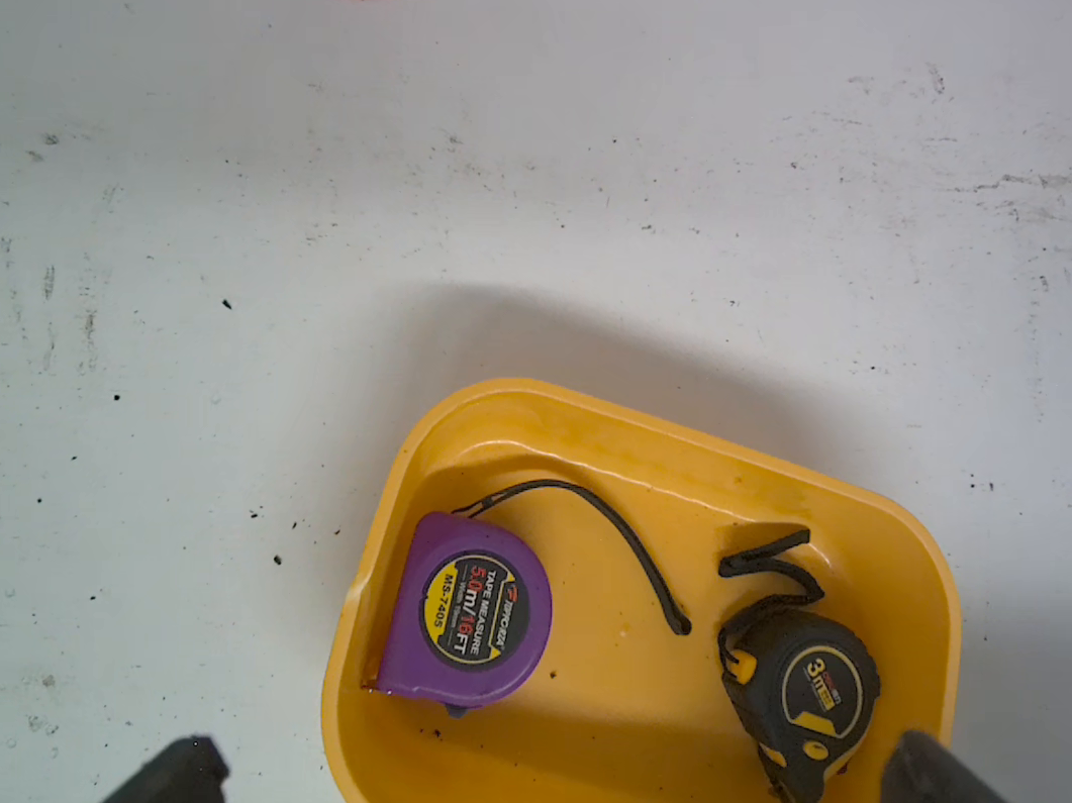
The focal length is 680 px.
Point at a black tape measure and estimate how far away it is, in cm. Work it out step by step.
Location: (803, 683)
Endpoints: (730, 700), (858, 638)
Span in the image = √((858 - 730)² + (700 - 638)²) = 142 px
True span ≈ 6.4 cm
Depth = focal length · true span / span in the image = 680 · 6.4 / 142 = 30.6 cm
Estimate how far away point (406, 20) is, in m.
0.359
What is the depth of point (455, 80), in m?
0.359
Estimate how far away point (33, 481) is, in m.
0.291
